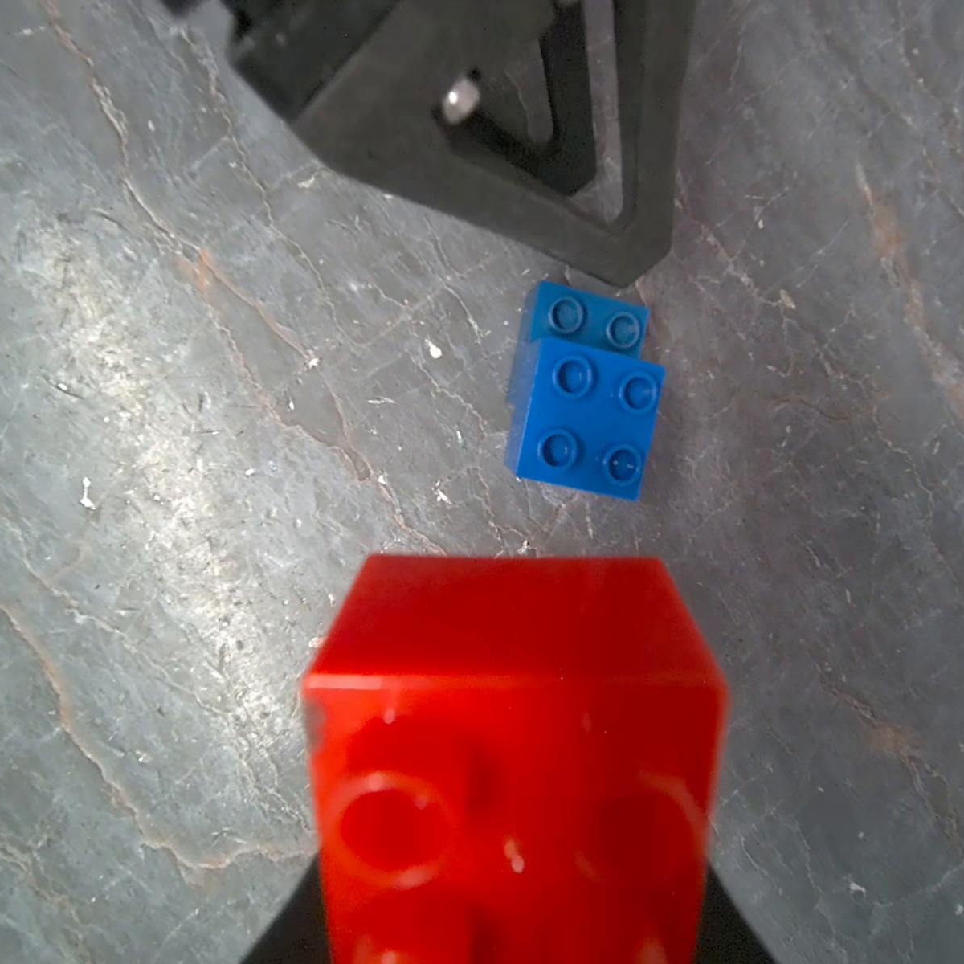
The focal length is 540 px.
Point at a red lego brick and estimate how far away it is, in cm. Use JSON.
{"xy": [448, 788], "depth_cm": 5.2}
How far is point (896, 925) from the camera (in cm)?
20.5
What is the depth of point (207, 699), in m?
0.16
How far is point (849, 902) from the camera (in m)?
0.20
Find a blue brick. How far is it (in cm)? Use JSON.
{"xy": [582, 393], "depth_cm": 13.4}
